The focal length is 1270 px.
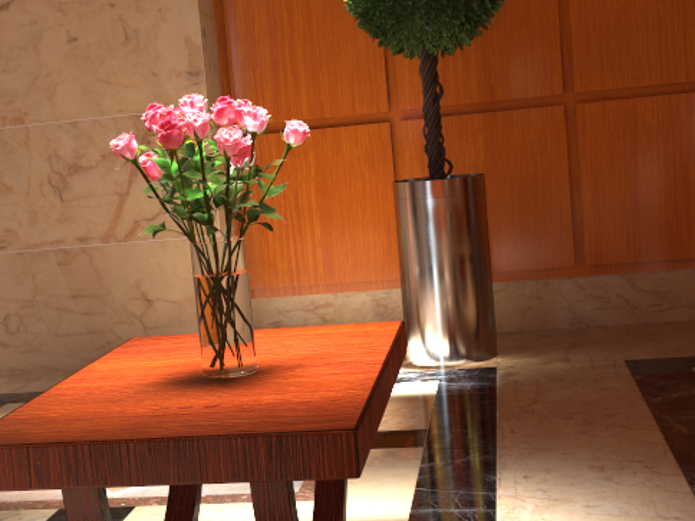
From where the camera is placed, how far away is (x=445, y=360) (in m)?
5.43

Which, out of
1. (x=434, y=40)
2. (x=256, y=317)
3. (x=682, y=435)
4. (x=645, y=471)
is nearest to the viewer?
(x=645, y=471)

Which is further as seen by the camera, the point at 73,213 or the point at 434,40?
the point at 73,213

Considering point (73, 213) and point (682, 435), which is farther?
point (73, 213)

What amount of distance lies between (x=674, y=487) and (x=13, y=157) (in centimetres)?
368

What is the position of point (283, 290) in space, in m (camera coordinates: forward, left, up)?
(6.26, 0.32, -0.15)

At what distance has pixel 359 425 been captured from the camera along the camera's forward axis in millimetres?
2158

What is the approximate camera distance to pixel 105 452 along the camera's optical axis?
216 cm

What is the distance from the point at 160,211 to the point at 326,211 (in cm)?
81

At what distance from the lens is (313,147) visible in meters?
6.15

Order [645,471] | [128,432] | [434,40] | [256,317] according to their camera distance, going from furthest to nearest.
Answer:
[256,317] > [434,40] > [645,471] > [128,432]

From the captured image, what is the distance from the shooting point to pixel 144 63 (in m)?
5.87

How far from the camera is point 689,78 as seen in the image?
5924 mm

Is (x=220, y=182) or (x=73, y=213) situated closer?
(x=220, y=182)

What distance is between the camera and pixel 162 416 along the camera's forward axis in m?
2.32

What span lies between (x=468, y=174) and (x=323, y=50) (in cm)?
99

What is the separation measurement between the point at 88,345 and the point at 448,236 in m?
1.87

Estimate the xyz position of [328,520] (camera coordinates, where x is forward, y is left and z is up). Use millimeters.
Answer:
(2947, 46, -603)

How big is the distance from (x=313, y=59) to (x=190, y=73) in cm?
62

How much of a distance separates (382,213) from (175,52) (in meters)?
1.24

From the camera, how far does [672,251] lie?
6015mm

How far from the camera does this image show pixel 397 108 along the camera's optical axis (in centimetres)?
610

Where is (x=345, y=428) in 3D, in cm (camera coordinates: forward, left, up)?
(212, 0, -28)
